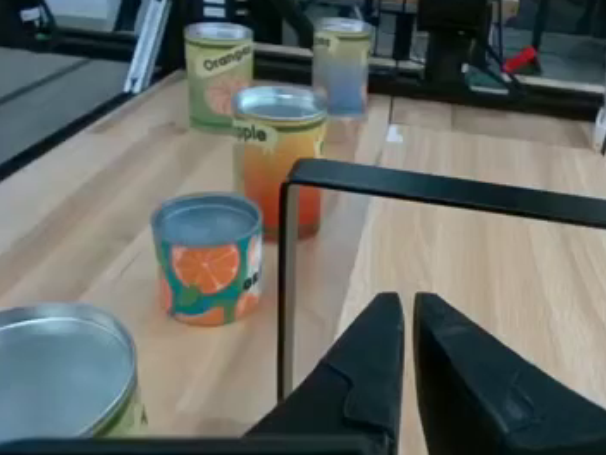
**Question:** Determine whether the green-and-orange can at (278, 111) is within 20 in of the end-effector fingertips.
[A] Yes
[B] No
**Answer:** A

